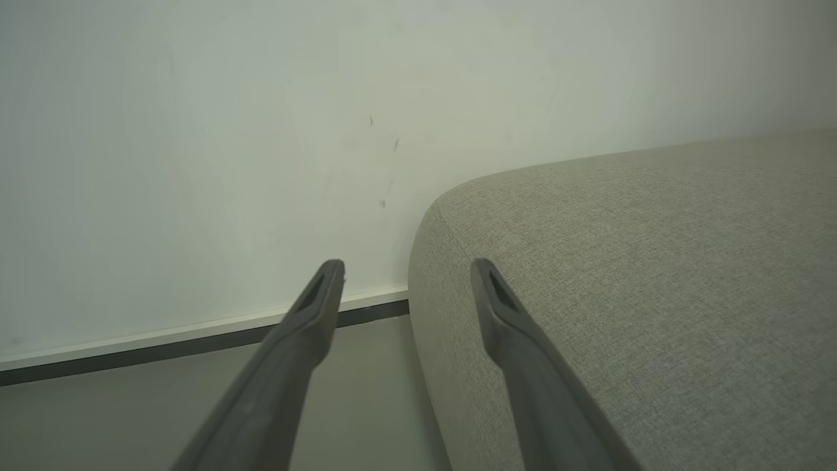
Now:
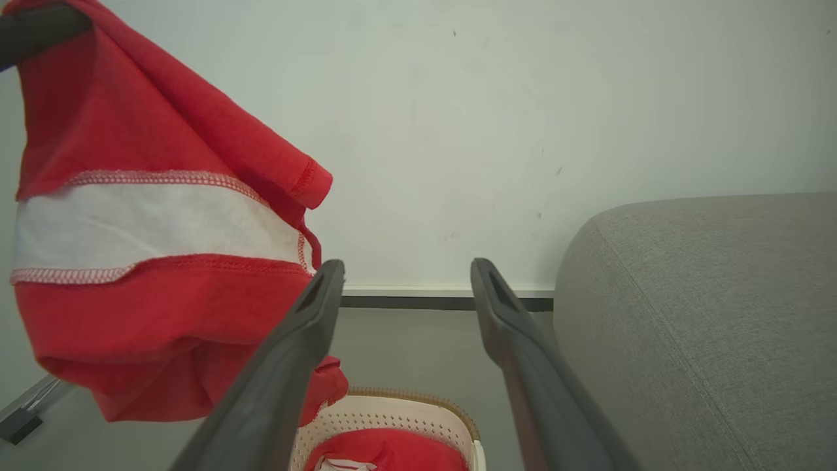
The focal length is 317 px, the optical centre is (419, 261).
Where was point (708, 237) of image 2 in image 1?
[569, 211]
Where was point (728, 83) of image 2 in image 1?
[563, 33]
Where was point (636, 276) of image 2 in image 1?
hidden
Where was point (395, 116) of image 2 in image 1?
[137, 70]
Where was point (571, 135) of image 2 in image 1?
[399, 97]
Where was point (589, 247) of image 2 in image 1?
[432, 240]
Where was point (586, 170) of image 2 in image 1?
[425, 142]
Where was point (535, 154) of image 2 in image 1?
[360, 124]
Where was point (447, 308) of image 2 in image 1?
hidden
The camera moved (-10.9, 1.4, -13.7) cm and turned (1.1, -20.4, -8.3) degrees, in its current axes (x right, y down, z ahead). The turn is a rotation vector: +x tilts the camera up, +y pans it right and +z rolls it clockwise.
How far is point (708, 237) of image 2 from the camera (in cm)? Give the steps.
Same point in image 1: (569, 211)
Lens distortion: too large to triangulate
Estimated depth ~ 33.8 cm
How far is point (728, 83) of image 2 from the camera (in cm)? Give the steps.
Same point in image 1: (563, 33)
Lens distortion: too large to triangulate
Estimated depth ~ 45.8 cm
